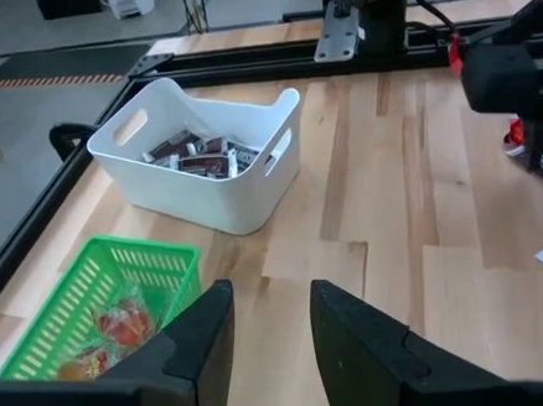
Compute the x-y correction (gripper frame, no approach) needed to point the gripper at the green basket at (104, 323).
left 0.116 m, down 0.126 m
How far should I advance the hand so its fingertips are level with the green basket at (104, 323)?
~0.176 m
